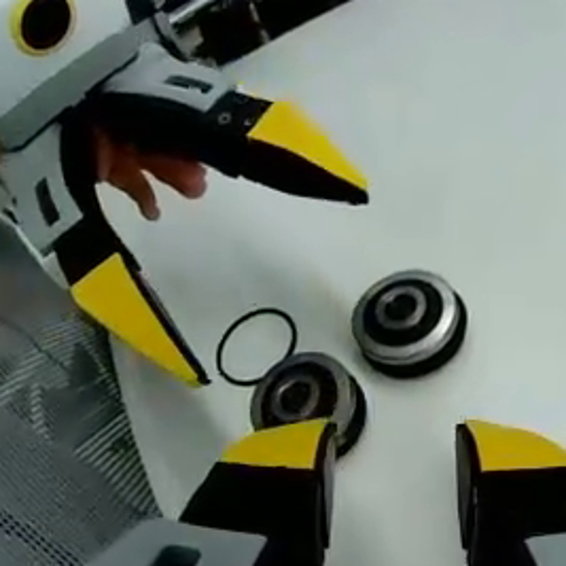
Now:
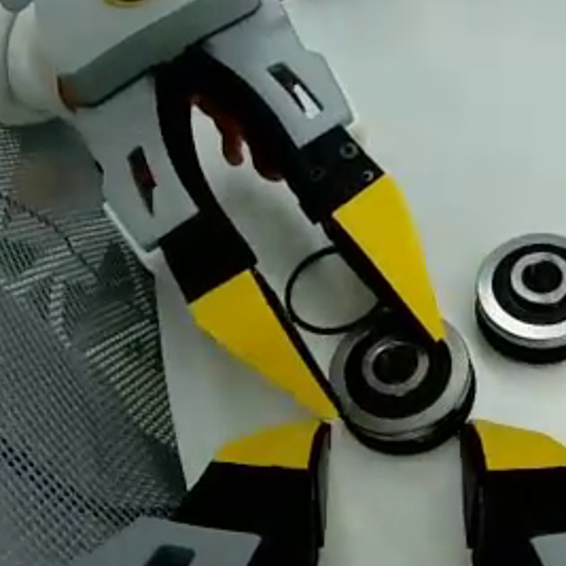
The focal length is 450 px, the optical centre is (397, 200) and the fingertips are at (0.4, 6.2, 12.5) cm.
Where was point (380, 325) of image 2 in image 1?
[286, 367]
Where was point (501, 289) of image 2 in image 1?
[372, 322]
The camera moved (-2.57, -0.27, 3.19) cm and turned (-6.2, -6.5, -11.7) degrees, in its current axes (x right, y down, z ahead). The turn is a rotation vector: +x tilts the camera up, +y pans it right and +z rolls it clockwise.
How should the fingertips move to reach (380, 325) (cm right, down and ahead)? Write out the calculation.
Same point in image 1: (286, 367)
Lens distortion: too large to triangulate
Estimated depth ≈ 13.4 cm
Right of the camera = (x - centre x) · depth / focal length = (380 - 397) · 13.4 / 450 = -0.5 cm
Down from the camera = (y - centre y) · depth / focal length = (325 - 200) · 13.4 / 450 = 3.7 cm
Offset = (right, down, depth) - fingertips = (-0.5, 3.7, 13.4) - (0.4, 6.2, 12.5) = (-0.9, -2.5, 0.9) cm
Would the fingertips close on that exact spot? no
